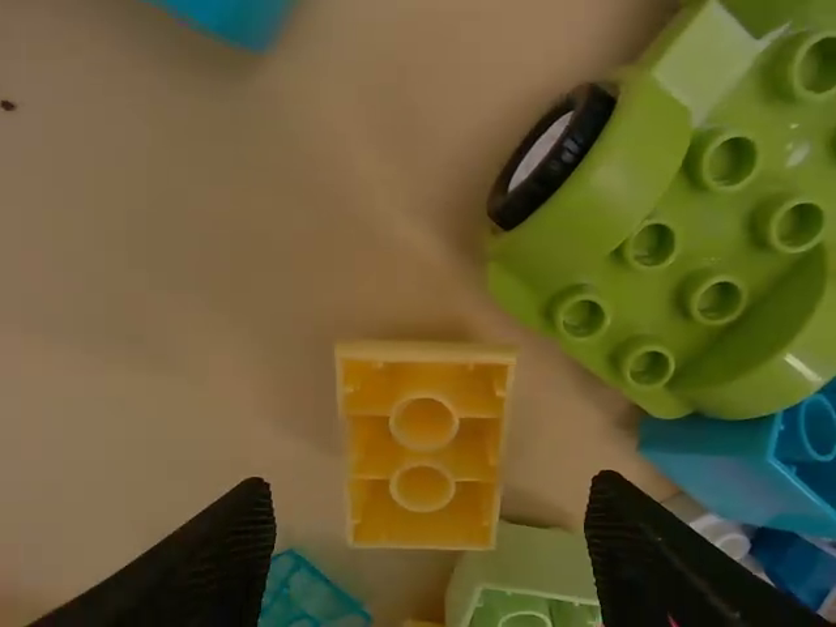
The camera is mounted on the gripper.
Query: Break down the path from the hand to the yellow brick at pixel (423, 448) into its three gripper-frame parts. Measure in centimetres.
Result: Left 0.2 cm; up 0.5 cm; forward 0.9 cm
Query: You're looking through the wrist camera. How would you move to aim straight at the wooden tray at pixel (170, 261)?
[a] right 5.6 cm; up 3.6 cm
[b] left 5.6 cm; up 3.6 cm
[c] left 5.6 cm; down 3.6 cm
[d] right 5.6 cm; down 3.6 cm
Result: [b] left 5.6 cm; up 3.6 cm
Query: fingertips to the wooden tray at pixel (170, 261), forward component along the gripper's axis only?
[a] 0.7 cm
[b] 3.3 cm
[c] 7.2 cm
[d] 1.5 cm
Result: [b] 3.3 cm
